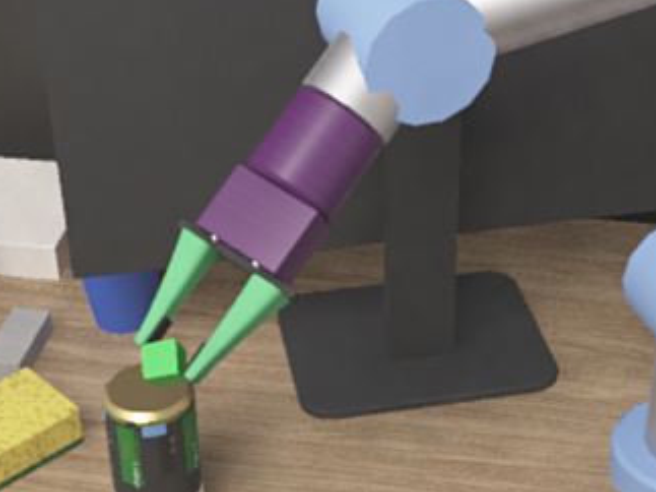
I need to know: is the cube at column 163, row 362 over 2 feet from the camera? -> yes
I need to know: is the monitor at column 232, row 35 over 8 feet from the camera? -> no
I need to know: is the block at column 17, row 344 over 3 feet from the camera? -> yes
